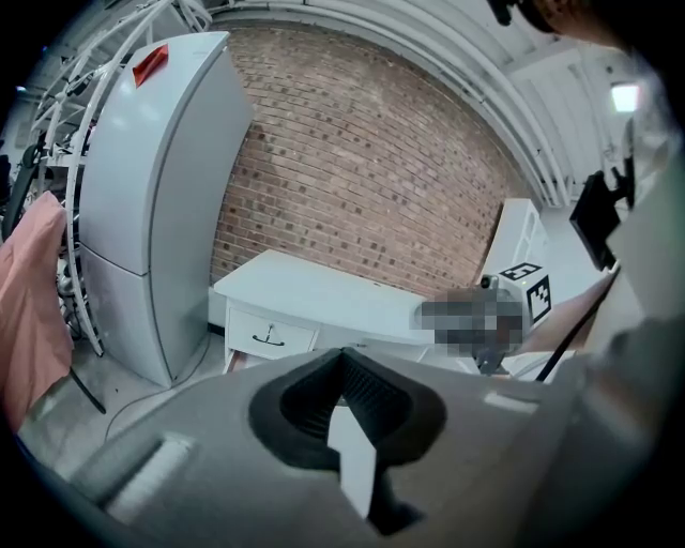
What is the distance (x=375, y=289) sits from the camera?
95.0cm

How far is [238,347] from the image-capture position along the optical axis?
1.707ft

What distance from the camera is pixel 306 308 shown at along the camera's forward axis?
530 mm

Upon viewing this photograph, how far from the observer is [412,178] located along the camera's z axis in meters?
0.938

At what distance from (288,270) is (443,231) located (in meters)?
1.122

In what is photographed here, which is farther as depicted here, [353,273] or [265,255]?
[353,273]

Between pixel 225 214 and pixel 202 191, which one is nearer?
pixel 202 191

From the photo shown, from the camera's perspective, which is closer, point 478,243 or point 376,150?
point 376,150

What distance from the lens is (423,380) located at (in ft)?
0.207

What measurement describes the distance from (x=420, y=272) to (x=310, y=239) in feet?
2.728

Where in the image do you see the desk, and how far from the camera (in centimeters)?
[320, 301], 61.0 centimeters

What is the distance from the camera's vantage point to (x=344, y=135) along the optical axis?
801mm

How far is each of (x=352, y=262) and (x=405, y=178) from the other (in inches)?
26.10

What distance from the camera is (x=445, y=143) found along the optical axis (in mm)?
887

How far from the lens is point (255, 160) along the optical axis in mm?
767

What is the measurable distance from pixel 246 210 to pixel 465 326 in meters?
1.078

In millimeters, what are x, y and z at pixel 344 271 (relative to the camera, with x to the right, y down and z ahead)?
(18, -2, 1057)

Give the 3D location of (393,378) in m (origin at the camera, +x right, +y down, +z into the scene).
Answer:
(0.025, 0.051, 0.067)
